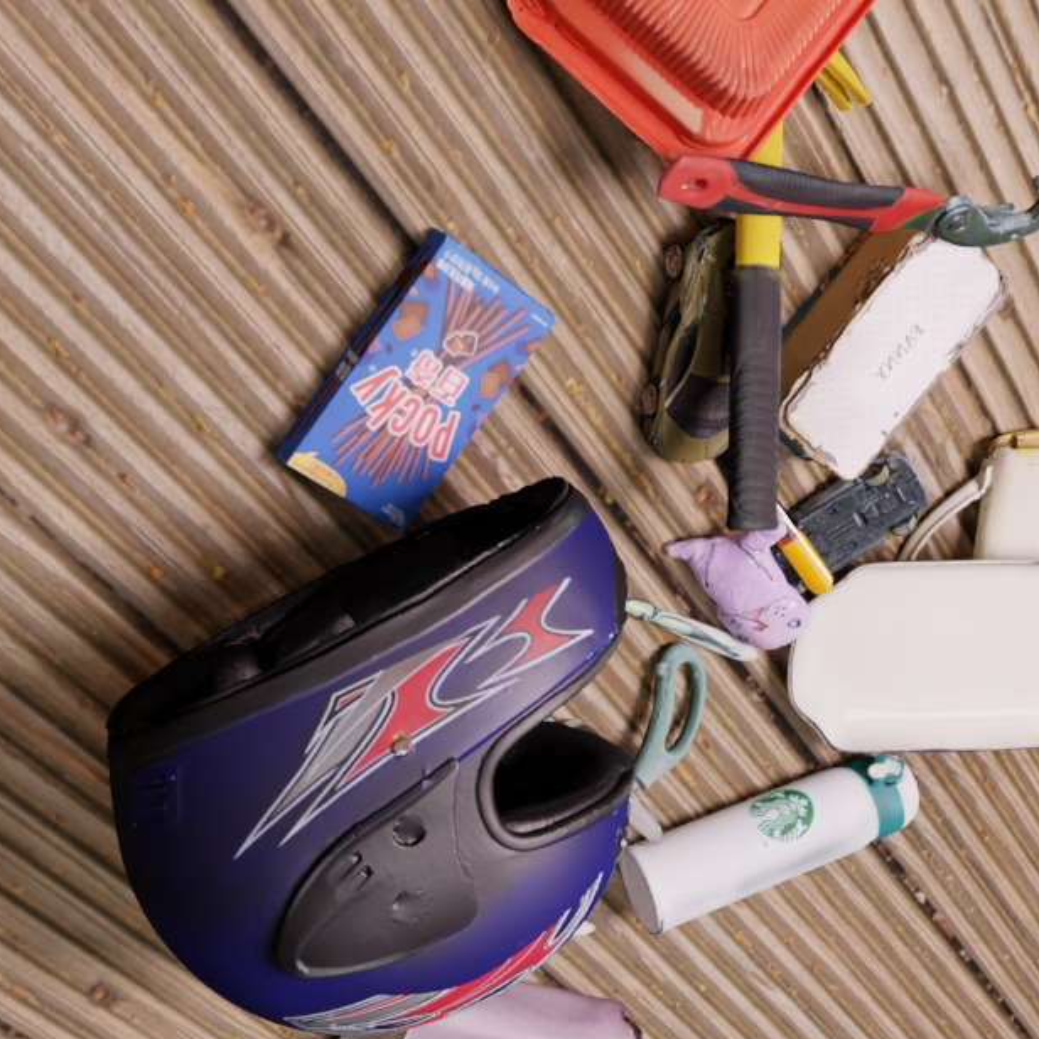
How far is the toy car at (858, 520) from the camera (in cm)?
105.3
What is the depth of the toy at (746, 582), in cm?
103.4
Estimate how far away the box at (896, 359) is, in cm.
98.7
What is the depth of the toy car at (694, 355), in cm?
94.8
